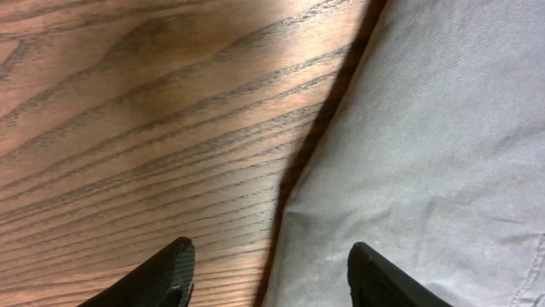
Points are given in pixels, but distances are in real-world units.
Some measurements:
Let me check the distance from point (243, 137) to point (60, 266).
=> ~13.0 cm
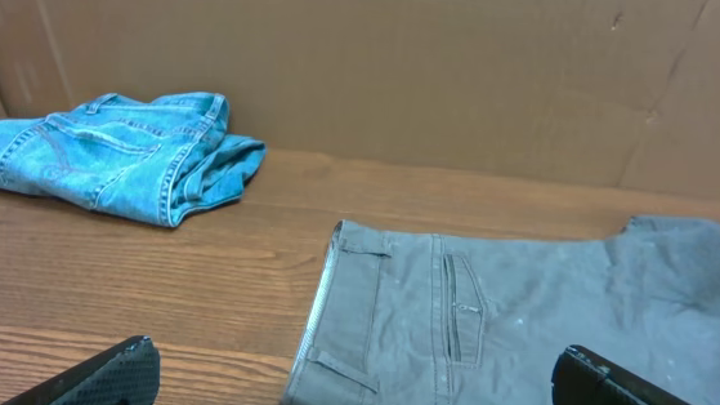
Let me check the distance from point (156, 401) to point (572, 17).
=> ~58.1 cm
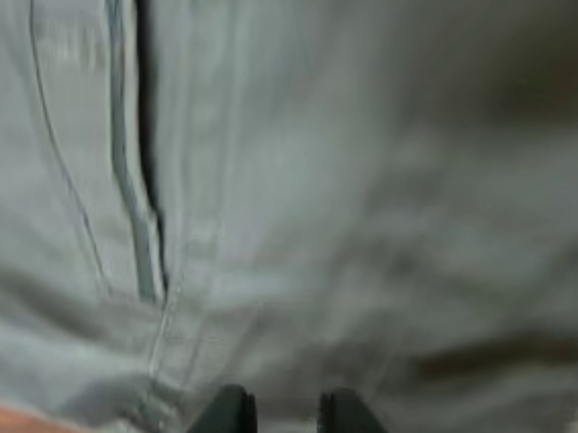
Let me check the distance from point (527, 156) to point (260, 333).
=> ~9.4 cm
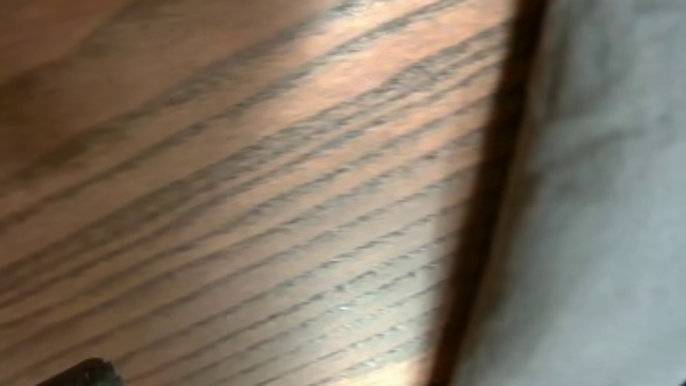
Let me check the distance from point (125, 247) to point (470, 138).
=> ~8.4 cm
